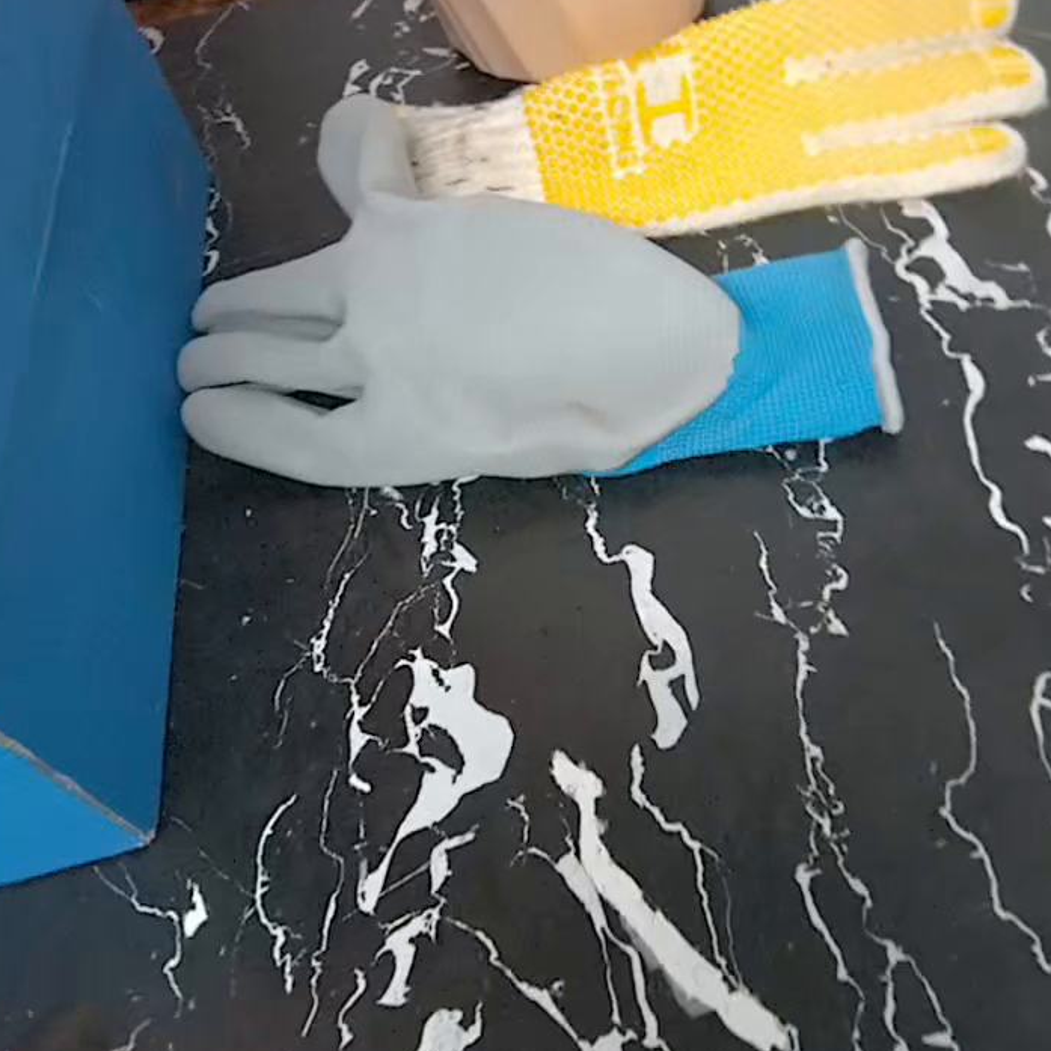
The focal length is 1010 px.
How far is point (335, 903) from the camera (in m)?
0.228
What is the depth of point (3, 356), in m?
0.218
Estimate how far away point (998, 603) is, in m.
0.242
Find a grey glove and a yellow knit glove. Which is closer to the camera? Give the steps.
Grey glove: at (510, 333), depth ≈ 28.2 cm
Yellow knit glove: at (831, 95), depth ≈ 34.1 cm
Compare the depths: 28.2 < 34.1
Answer: grey glove
